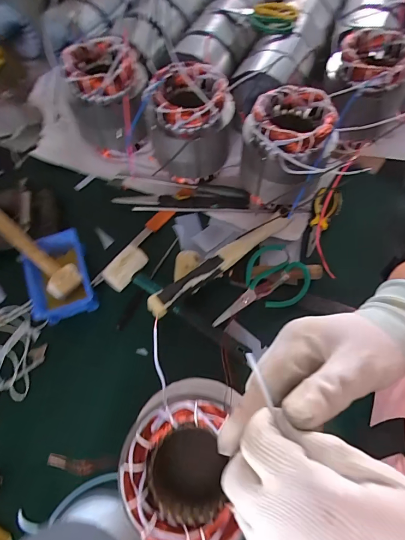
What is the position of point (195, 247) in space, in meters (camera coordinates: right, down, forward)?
(-0.013, -0.042, 0.631)

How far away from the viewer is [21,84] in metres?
0.791

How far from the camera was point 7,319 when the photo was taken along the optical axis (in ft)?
1.884

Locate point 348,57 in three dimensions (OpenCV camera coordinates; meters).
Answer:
(0.259, -0.377, 0.585)

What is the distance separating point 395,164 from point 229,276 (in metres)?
0.451

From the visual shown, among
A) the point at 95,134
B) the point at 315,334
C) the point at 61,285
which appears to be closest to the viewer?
the point at 315,334

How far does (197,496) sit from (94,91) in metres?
0.654

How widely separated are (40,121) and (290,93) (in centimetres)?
54.2

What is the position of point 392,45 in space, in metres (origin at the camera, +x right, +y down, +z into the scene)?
(0.344, -0.407, 0.596)

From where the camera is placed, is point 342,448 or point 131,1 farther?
point 131,1

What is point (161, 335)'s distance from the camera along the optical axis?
0.592 meters

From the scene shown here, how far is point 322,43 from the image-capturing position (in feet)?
2.316

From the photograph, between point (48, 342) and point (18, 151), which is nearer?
point (48, 342)

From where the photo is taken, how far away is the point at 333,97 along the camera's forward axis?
1.741 ft

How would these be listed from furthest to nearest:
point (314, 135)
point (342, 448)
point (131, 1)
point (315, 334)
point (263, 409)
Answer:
point (131, 1)
point (314, 135)
point (315, 334)
point (263, 409)
point (342, 448)

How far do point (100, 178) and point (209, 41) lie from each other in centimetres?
35.2

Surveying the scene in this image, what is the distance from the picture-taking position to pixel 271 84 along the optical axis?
0.608m

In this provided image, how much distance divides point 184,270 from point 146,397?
22.9cm

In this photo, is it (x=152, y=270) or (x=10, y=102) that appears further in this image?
(x=10, y=102)

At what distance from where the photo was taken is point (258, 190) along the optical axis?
0.619 metres

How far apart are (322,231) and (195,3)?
0.599 m

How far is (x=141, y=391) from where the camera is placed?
1.875 feet

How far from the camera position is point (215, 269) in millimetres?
542
